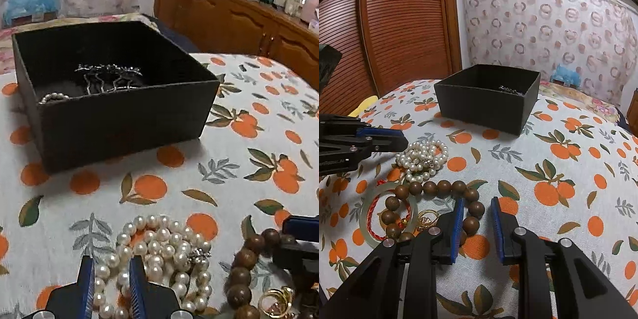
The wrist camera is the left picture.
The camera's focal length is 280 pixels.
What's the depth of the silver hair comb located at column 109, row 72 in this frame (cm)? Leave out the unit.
25.9

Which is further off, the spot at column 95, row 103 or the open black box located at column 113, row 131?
open black box located at column 113, row 131

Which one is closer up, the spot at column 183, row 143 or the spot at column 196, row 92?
spot at column 196, row 92

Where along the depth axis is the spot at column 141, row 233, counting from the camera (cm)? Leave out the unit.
15.8

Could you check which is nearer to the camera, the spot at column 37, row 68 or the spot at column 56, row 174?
spot at column 56, row 174

